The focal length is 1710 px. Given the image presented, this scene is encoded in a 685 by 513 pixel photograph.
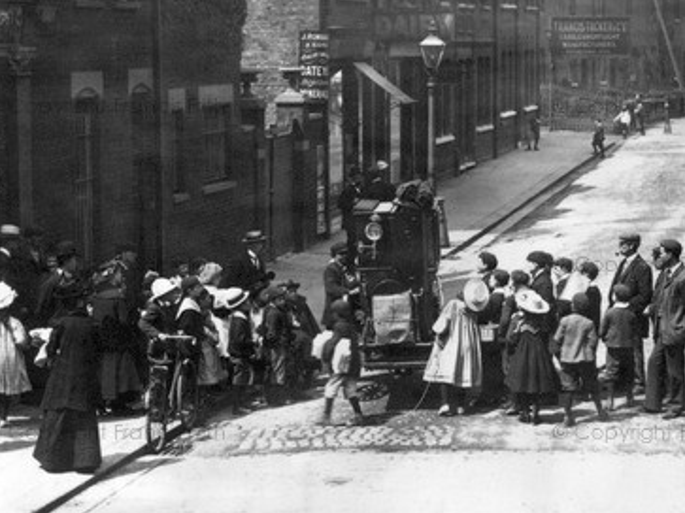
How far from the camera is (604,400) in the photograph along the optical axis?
1793 cm

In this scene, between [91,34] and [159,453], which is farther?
[91,34]

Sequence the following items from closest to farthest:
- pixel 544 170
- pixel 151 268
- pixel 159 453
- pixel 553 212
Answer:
1. pixel 159 453
2. pixel 151 268
3. pixel 553 212
4. pixel 544 170

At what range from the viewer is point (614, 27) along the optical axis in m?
64.3

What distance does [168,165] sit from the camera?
24692 mm

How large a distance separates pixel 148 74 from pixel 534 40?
33209 mm

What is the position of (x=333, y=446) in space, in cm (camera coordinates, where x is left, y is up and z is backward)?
(9, -177, -1601)

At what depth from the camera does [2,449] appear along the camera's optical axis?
15.9 m

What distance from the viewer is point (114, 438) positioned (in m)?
16.3

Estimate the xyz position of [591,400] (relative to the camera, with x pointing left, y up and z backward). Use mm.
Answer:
(-2616, -1518, -17878)

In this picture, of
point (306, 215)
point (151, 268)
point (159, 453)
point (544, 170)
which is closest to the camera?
point (159, 453)

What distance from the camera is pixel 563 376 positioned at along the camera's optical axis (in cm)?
1685

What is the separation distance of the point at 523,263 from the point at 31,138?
11.9 m

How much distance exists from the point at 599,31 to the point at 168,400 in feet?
162

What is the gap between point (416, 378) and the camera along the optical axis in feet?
61.7

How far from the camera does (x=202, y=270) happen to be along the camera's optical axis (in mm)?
17929

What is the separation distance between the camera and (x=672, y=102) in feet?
237

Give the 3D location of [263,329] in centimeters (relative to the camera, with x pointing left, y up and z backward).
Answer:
(83, -76, -1793)

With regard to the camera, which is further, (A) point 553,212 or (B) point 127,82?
(A) point 553,212

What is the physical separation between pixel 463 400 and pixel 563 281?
5.72ft

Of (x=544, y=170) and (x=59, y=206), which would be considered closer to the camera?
(x=59, y=206)

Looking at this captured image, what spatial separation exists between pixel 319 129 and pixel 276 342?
51.5 feet

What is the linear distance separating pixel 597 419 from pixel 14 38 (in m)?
7.84
